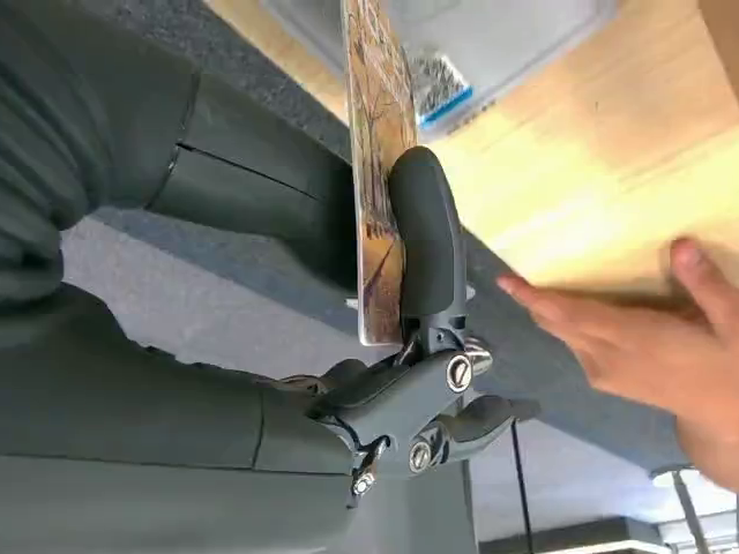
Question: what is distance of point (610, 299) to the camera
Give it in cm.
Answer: Close to 30.9 cm.

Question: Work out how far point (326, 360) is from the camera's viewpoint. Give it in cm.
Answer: Point (326, 360) sits about 195.6 cm away.

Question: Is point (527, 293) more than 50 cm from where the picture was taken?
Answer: no

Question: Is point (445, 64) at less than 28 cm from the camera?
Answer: yes

